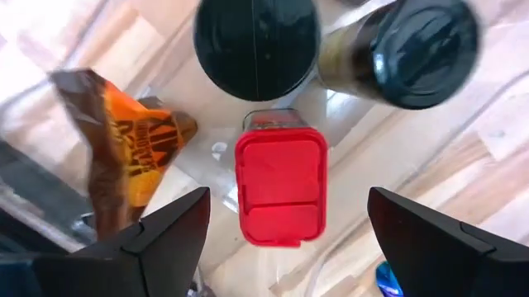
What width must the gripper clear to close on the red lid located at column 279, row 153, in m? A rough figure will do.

0.04 m.

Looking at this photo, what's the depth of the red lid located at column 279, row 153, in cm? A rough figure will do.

13 cm.

